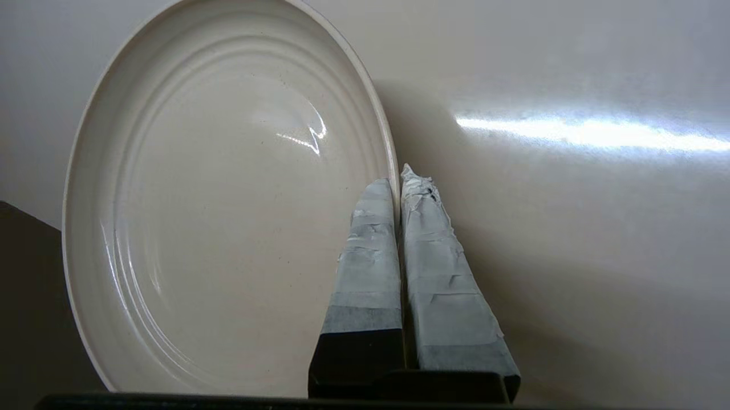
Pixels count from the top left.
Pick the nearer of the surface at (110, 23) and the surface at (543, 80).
I'd say the surface at (543, 80).

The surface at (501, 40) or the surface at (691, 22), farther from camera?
The farther one is the surface at (501, 40).

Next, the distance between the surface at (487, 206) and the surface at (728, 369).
It's about 10.5 cm.

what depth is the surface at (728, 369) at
Around 13.2 cm.

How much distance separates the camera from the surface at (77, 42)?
About 35.7 cm.

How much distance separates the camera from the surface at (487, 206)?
The depth is 17.0 cm.

